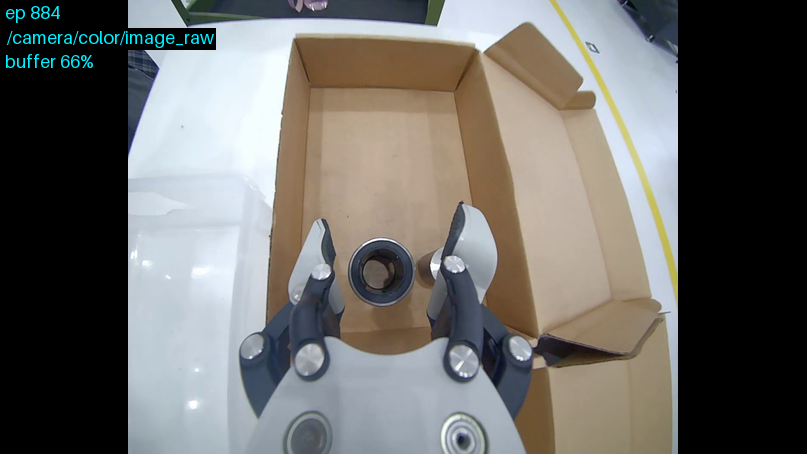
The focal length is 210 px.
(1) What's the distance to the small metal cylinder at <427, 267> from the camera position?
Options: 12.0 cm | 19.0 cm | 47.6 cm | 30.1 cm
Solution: 19.0 cm
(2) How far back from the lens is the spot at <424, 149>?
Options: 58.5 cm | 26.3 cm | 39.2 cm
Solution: 26.3 cm
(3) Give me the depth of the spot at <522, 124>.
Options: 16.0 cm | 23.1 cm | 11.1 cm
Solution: 23.1 cm
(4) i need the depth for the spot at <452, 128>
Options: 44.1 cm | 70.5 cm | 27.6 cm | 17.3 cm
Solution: 27.6 cm
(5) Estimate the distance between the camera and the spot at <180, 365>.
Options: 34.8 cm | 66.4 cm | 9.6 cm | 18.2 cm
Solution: 18.2 cm
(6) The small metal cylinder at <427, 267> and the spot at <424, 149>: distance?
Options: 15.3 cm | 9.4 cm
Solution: 15.3 cm
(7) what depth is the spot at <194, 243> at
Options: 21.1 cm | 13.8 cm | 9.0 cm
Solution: 21.1 cm
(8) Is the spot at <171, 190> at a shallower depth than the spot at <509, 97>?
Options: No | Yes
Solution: Yes
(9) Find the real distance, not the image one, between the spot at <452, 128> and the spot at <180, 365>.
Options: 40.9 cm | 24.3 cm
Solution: 40.9 cm
